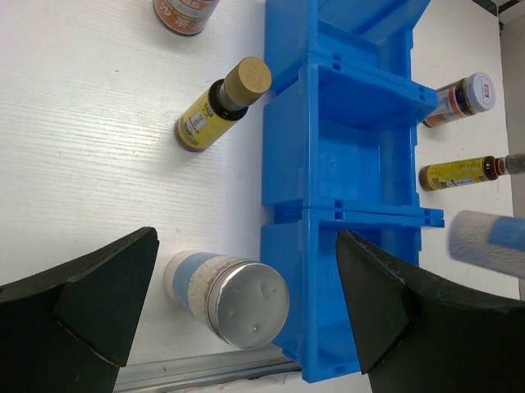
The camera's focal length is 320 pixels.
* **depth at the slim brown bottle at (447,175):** 50 centimeters
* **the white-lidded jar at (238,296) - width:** 5 centimeters
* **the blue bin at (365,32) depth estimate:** 49 centimeters
